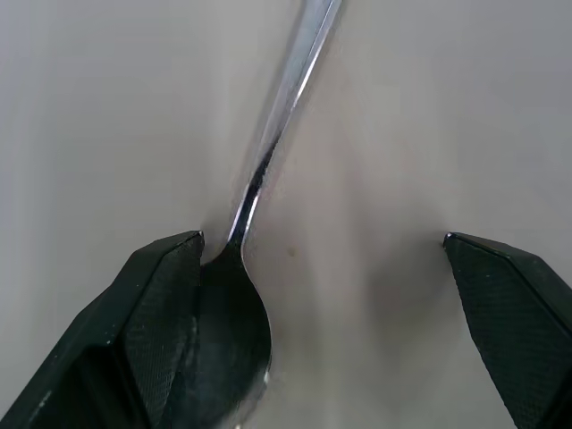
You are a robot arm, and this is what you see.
[request] please estimate depth for the spoon at <233, 334>
[reply] Around 94 mm
[request] please estimate depth for the spot at pixel <319, 231>
[reply] Around 102 mm
[request] please estimate depth for the spot at pixel <234, 118>
[reply] Around 105 mm
